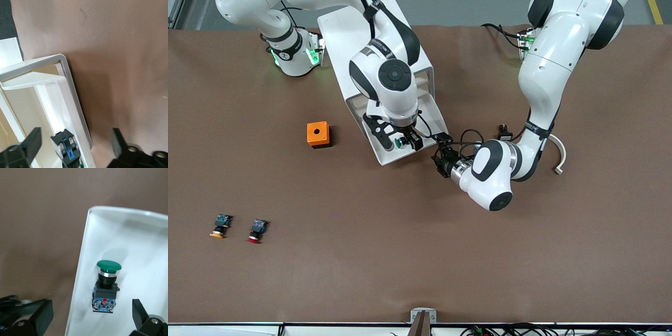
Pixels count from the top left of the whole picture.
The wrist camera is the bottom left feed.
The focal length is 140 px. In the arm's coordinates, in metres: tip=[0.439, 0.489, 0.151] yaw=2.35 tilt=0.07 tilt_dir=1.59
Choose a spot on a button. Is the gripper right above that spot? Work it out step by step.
Button: pixel (106, 285)
Where the gripper would land: (92, 279)
Gap right in the picture ~ 0.023 m
Gap up in the picture ~ 0.000 m
Picture right, in the arm's axes = (cos(yaw), sin(yaw)) = (cos(2.35), sin(2.35)) = (-0.703, 0.711)
Picture up, in the arm's axes = (-sin(yaw), cos(yaw)) = (-0.711, -0.703)
Move = gap right * picture right + gap up * picture up = 0.023 * (-0.703, 0.711) + 0.000 * (-0.711, -0.703) = (-0.016, 0.016) m
Target = tip + move = (0.439, 0.489) + (-0.016, 0.016) = (0.423, 0.505) m
Length of the move = sqrt((-0.016)**2 + 0.016**2) = 0.023 m
Lined up (within 0.02 m)? 0.023 >= 0.02, so no
